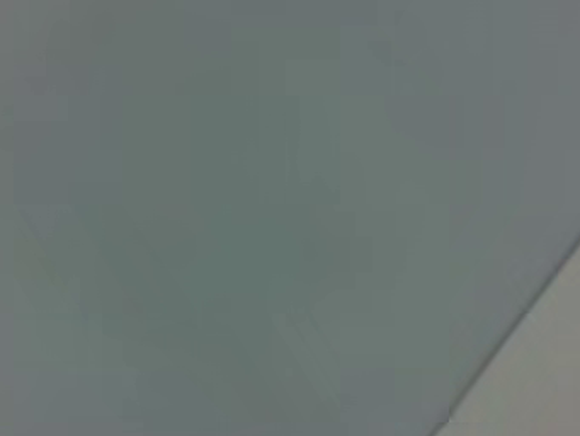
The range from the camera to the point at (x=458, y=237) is 34.2 cm.
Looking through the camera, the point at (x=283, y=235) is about 34.0 cm away.
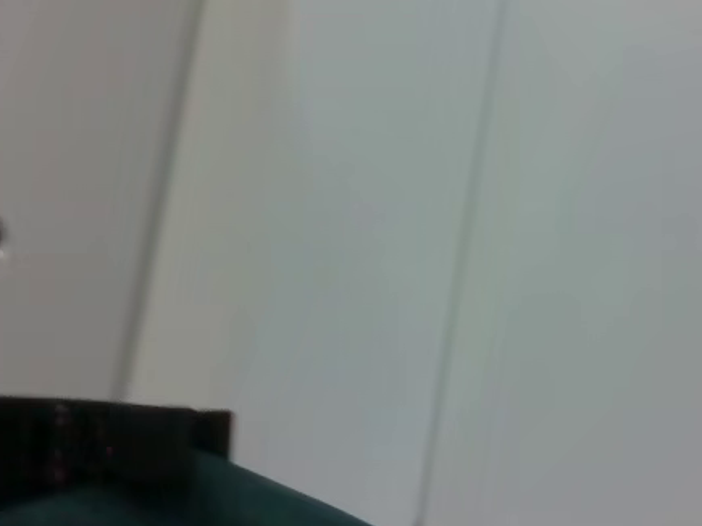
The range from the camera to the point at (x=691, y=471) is 52.4 cm.
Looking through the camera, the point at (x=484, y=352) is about 69.9 cm away.
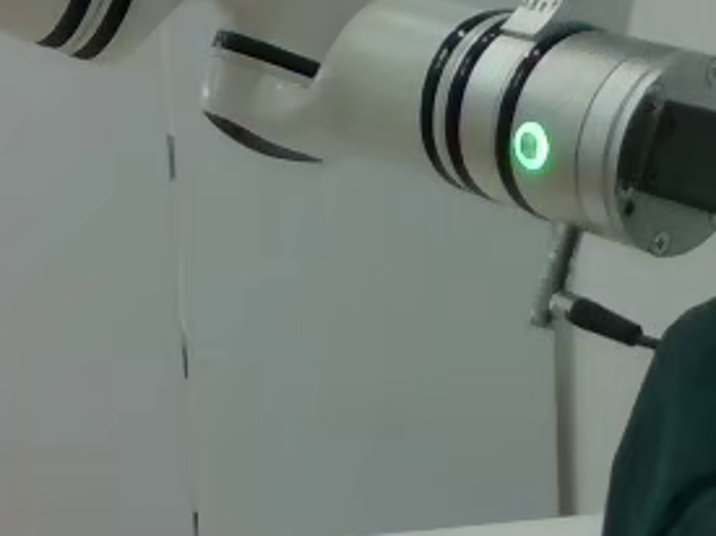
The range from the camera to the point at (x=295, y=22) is 54.2 cm.
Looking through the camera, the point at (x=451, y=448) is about 164.6 cm away.
